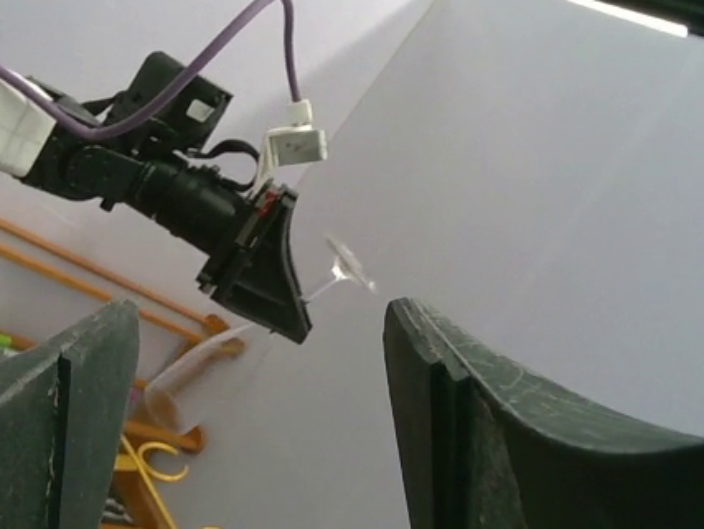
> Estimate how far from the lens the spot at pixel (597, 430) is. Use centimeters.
7.4
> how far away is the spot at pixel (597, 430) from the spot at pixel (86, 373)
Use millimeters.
79
